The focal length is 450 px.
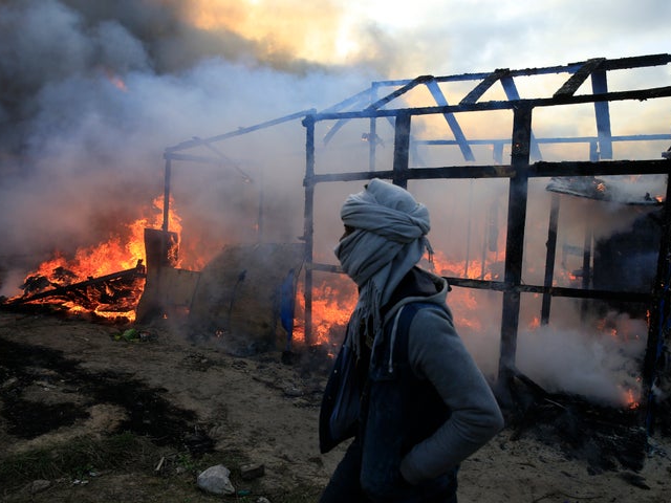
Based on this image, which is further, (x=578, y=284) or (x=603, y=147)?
(x=578, y=284)

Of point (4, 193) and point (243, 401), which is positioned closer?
point (243, 401)

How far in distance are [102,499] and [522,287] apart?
4838mm

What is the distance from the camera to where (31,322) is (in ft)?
30.8

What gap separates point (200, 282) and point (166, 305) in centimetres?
109

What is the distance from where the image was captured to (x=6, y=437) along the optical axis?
14.8 ft

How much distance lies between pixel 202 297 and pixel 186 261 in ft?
12.4

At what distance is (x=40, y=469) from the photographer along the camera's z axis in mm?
3927

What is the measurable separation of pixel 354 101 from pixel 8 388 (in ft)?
21.7

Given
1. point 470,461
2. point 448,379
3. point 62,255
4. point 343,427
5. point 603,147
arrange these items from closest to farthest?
point 448,379 < point 343,427 < point 470,461 < point 603,147 < point 62,255

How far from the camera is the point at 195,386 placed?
647cm

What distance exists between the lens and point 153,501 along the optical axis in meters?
3.68

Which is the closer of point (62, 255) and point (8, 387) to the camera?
point (8, 387)

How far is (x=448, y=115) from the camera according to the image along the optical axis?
7.59 metres

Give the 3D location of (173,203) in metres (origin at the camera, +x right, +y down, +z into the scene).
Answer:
(-5.10, -1.50, 14.12)

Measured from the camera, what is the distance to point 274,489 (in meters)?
4.04

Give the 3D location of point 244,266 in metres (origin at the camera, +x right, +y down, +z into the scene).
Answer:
(-1.87, 0.31, 9.24)

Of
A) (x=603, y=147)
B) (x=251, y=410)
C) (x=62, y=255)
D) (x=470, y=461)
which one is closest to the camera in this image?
(x=470, y=461)

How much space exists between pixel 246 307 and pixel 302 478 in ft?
15.6

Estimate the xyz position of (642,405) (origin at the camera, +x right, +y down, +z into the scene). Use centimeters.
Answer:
(333, 167, 489)

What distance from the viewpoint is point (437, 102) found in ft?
24.3

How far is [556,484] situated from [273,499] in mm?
2740

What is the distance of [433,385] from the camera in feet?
5.29
